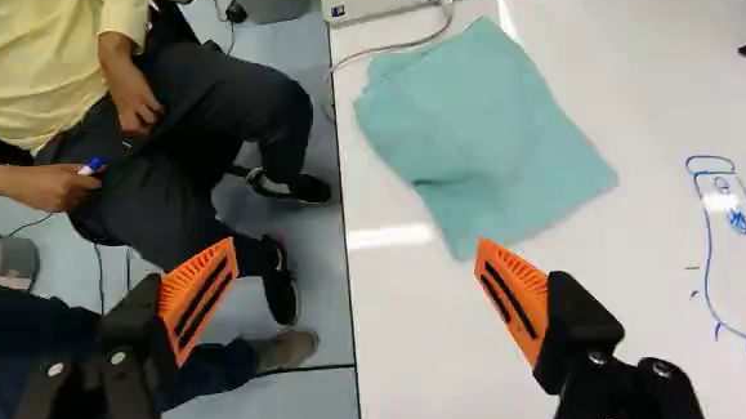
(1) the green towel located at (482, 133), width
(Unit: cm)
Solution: 17.6 cm
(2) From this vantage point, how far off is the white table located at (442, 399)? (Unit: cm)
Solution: 25.7 cm
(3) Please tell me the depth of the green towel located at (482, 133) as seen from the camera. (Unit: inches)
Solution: 12.0 in
